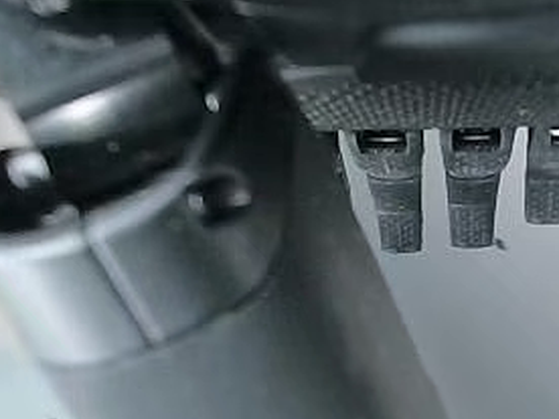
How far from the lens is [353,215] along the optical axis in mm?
71

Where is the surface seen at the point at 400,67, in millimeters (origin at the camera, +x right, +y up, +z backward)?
(12, 14, -64)

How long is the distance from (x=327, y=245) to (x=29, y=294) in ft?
0.087

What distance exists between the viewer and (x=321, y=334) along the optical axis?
60 millimetres

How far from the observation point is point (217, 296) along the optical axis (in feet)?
0.181

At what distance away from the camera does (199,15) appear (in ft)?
0.186

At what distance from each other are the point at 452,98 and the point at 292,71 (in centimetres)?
1.9

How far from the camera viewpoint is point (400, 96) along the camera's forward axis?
73 millimetres

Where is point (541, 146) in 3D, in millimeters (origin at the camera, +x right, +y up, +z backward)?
(55, 14, -126)

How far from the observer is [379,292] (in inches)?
2.76

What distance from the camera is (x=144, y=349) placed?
5.7cm

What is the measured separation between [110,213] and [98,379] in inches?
0.64

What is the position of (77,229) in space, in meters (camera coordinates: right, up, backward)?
(-0.016, -0.002, -0.054)

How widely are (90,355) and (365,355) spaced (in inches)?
1.04

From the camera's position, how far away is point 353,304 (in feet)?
0.209

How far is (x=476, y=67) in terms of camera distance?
6.1cm
